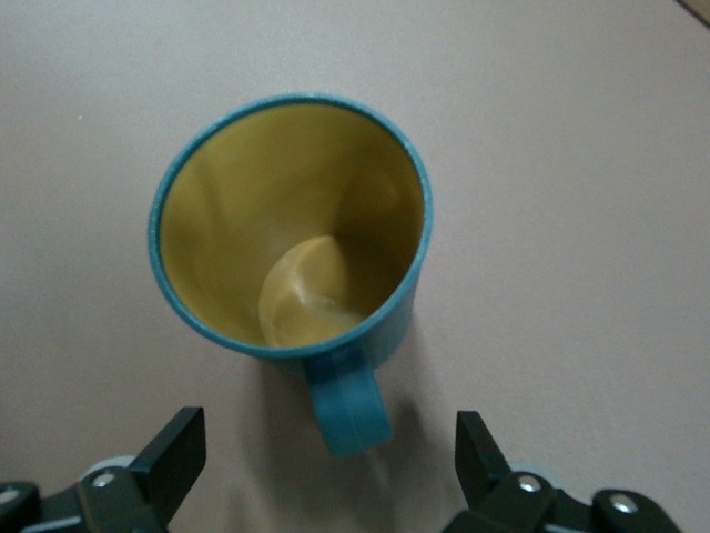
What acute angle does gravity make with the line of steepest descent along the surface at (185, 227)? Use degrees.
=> 1
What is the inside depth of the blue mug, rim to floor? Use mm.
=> 97
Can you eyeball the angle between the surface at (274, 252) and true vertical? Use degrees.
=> 2
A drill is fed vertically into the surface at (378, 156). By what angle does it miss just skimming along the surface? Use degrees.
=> 1
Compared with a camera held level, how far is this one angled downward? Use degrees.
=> 68
